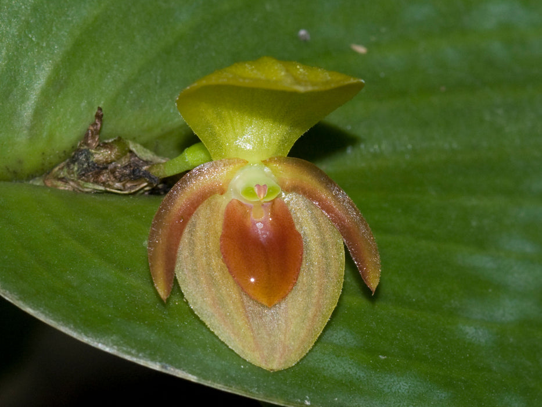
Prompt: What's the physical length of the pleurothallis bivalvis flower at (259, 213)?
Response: 16 millimeters, roughly.

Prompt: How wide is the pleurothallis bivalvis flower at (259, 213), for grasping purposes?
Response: It's about 10 millimeters across.

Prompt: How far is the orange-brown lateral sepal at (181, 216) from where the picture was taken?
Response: It's 46 millimeters away.

